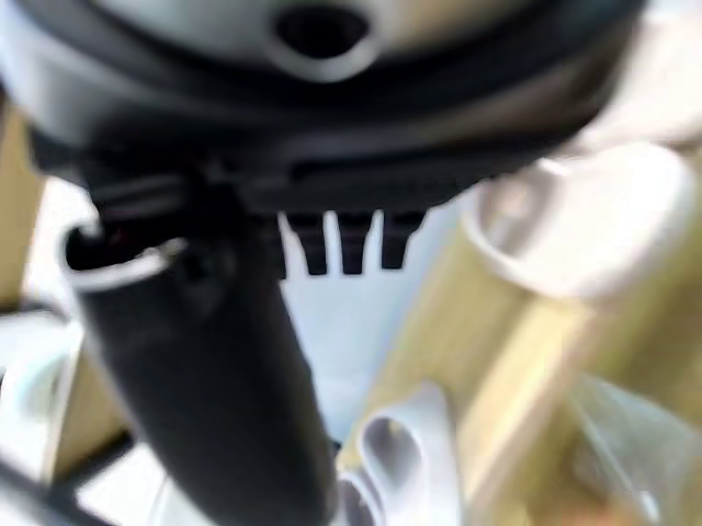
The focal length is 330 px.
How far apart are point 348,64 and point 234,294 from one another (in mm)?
37

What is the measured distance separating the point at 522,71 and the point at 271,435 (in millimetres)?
76

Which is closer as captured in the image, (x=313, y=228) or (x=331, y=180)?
(x=331, y=180)

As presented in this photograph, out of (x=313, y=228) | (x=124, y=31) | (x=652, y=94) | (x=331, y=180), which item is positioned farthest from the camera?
(x=652, y=94)

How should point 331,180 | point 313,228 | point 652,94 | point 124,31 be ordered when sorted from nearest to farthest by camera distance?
point 124,31 < point 331,180 < point 313,228 < point 652,94

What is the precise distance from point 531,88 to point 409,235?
84 millimetres

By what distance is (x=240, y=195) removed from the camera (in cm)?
6.0

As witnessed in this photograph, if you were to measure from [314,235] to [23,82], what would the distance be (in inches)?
3.53

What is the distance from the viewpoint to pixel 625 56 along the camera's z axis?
4.9 cm

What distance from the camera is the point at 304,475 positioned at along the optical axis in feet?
0.252

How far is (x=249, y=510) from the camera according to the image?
0.240 feet

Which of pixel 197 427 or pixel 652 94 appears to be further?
pixel 652 94

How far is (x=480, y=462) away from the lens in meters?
0.246

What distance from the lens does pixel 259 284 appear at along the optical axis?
5.8 centimetres

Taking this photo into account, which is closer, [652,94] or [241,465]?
[241,465]

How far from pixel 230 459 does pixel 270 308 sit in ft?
0.106

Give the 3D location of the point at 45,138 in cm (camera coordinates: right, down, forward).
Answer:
(-4.4, -2.0, 4.8)

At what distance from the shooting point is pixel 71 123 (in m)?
0.045

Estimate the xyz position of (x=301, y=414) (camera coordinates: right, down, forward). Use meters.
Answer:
(-0.010, 0.030, 0.071)

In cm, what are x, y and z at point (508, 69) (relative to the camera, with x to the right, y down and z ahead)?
(2.1, -2.8, 4.5)

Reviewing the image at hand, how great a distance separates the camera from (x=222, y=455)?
6.5 centimetres

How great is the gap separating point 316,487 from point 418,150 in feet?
0.260

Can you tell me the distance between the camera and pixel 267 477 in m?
0.071
